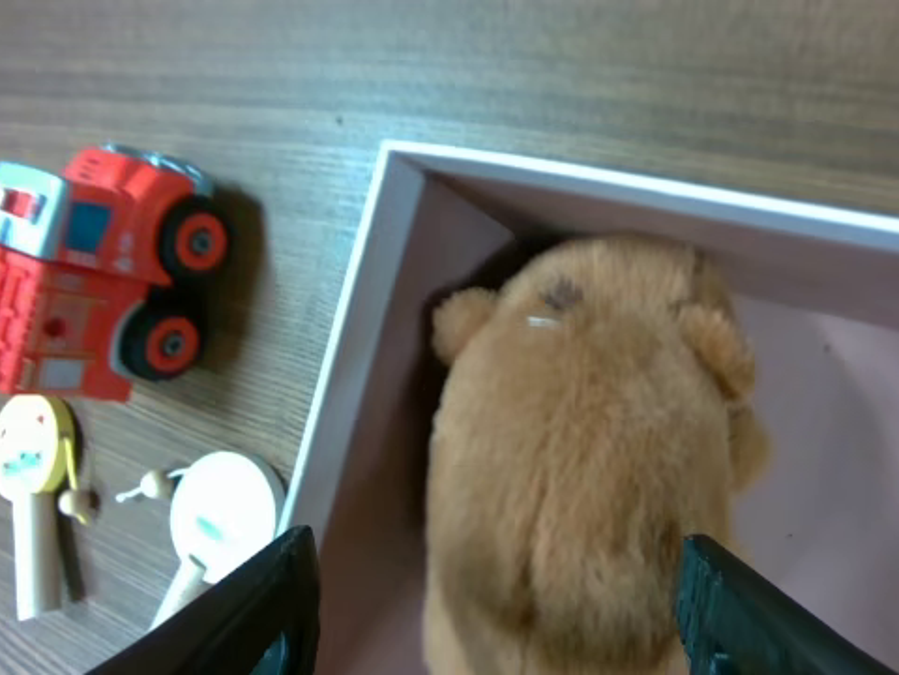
For the TCP to reach the brown plush toy, what translation is needed in the TCP frame? A rough figure will do. Reply in plain English.
Answer: Approximately 2 cm right, 1 cm up and 2 cm forward.
Estimate how far the yellow drum rattle sits to the left or right of the gripper tips. A rough figure will do. Reply in plain English.
Answer: 22 cm left to line up with the yellow drum rattle.
Tool tip moves 20 cm along its heading. Still short of the yellow drum rattle afterwards?
Answer: No
